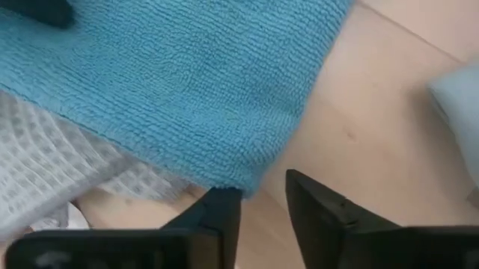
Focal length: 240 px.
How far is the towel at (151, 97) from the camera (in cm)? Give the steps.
True size ≈ 12.5 cm
Opposite edges: (22, 97), (306, 97)
Size in the image = 306 - 22 = 284 px
Distance = focal length × true size / size in the image = 240 × 12.5 / 284 = 10.6 cm
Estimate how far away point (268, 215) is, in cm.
11.8
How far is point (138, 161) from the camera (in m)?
0.120
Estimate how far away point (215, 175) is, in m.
0.097
